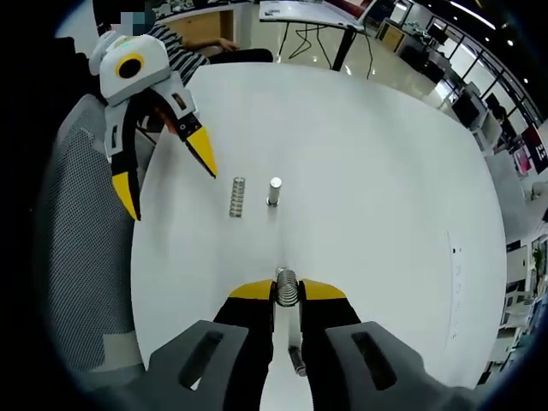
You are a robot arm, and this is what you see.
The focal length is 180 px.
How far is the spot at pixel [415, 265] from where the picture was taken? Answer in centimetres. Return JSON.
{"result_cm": 22.7}
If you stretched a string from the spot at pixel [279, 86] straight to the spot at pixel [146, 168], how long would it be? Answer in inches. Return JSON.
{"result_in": 12.3}
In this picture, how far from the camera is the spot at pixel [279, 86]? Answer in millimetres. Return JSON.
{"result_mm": 337}
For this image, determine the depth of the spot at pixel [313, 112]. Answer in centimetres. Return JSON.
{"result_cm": 31.3}
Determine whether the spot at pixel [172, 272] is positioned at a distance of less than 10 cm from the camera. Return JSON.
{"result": false}
